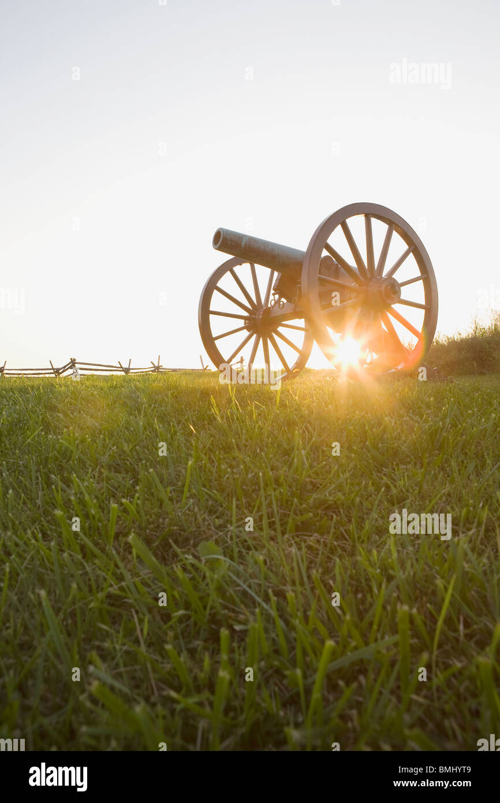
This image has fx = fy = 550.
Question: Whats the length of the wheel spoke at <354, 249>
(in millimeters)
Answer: 534 millimeters

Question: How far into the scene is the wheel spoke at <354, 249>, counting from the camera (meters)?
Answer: 4.716 meters

